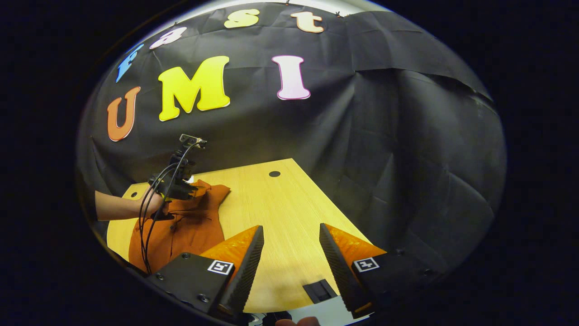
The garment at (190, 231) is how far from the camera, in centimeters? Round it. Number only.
33
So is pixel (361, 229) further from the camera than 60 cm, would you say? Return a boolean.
True
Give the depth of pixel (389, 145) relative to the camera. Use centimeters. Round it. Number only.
62
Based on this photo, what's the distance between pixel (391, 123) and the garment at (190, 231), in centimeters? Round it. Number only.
98
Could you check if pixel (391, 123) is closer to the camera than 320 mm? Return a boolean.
False
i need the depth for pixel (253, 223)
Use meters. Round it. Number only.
0.39
